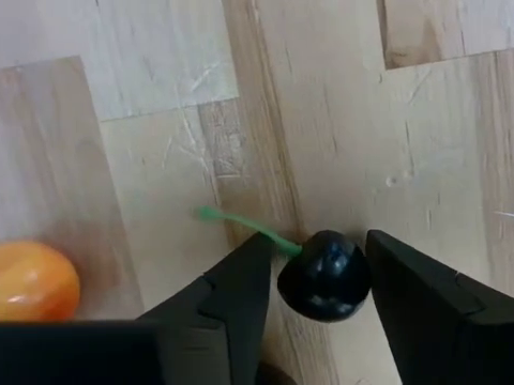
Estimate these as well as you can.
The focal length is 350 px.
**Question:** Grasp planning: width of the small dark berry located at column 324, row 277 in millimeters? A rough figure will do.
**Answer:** 22

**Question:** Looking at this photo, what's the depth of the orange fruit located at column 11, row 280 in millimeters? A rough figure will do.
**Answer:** 88

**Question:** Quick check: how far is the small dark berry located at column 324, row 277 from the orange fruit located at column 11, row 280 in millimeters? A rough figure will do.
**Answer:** 81

